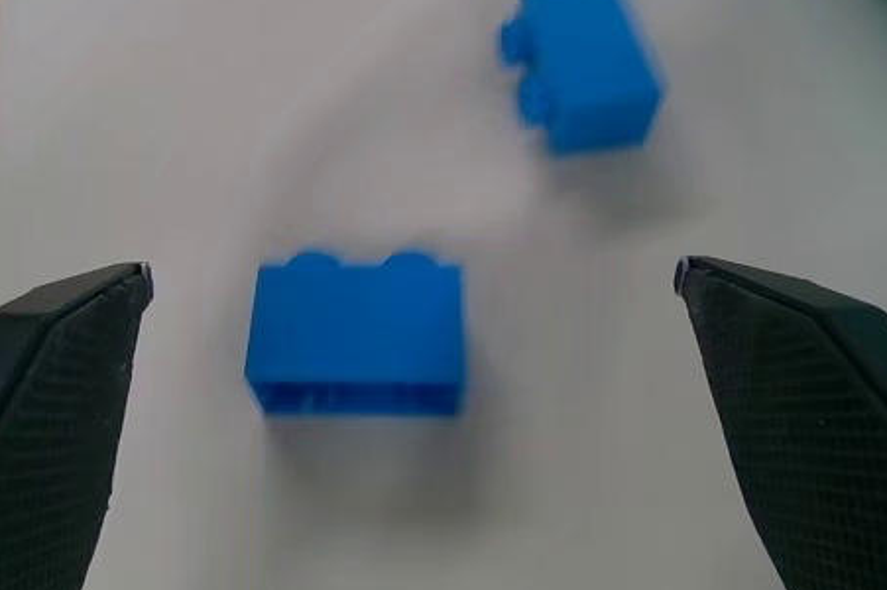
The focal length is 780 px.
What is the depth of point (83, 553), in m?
0.076
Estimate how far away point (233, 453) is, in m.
0.122
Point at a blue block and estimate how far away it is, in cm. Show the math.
Position in the image: (349, 337)
Edge pixels: (250, 333), (463, 333)
Span in pixels = 463 - 250 = 213 px
Real span ~ 3.2 cm
Depth = focal length * real span / span in pixels = 780 * 3.2 / 213 = 11.7 cm
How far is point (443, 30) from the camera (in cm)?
17.3
